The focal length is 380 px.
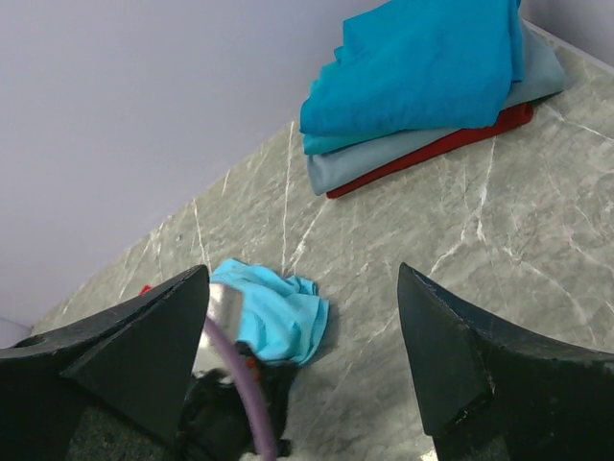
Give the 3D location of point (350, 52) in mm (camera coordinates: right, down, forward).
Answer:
(44, -216, 460)

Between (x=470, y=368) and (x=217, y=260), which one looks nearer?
(x=470, y=368)

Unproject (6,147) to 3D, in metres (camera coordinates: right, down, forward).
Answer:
(-0.493, -0.130, 0.594)

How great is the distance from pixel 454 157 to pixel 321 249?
0.183 meters

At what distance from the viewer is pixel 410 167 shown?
441 mm

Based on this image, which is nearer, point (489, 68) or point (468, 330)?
point (468, 330)

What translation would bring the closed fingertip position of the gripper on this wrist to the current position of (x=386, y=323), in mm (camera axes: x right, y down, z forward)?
(73, 71, 209)

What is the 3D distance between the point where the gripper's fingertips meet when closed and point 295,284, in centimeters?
28.0

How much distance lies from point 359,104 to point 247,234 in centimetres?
26.9

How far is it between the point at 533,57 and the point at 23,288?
1007mm

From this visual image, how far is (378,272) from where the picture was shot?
393 mm

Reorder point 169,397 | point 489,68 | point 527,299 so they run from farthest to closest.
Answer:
1. point 489,68
2. point 527,299
3. point 169,397

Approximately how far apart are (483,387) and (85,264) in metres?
0.894

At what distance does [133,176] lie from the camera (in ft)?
2.206

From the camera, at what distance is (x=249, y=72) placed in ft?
1.916

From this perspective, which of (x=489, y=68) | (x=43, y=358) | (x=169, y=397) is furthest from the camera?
(x=489, y=68)

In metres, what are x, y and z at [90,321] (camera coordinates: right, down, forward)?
(-0.055, 0.023, 0.091)

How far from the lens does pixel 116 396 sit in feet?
0.268

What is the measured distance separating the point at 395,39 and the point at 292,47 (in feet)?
0.709

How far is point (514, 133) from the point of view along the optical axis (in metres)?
0.383

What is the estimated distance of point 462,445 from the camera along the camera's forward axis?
3.28 inches

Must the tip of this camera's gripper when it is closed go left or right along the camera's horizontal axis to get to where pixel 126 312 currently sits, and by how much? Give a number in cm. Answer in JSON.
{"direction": "left", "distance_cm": 4.3}

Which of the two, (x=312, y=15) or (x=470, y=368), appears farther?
(x=312, y=15)

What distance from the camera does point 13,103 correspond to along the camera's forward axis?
0.551 metres

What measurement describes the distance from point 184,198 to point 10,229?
0.329 meters

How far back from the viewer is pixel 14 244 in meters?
0.727

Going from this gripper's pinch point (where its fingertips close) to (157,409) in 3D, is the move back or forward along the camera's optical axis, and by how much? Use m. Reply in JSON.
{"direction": "back", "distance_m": 0.047}
